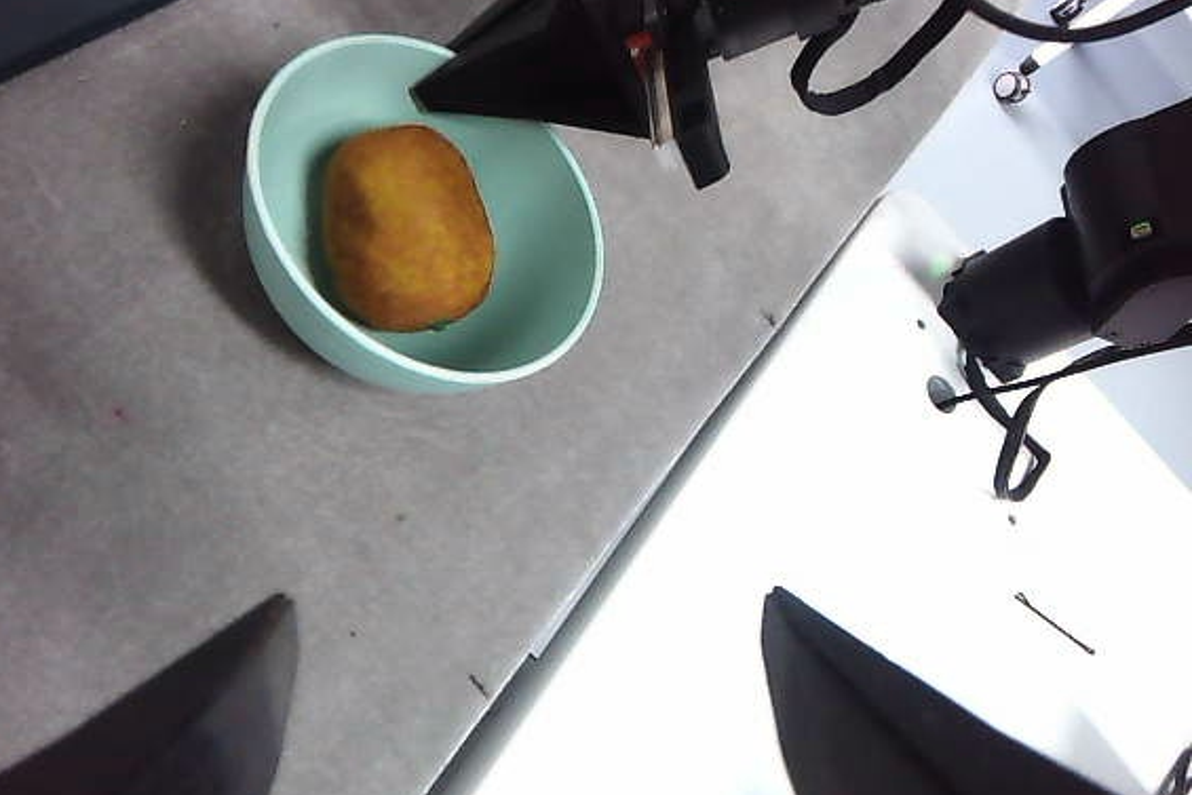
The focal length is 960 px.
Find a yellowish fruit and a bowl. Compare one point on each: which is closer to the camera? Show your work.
Yellowish fruit: at (406, 228), depth ≈ 30.0 cm
Bowl: at (290, 283), depth ≈ 26.7 cm
Depths: 26.7 < 30.0
Answer: bowl
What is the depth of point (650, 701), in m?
0.34
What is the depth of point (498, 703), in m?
0.32
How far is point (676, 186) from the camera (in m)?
0.44
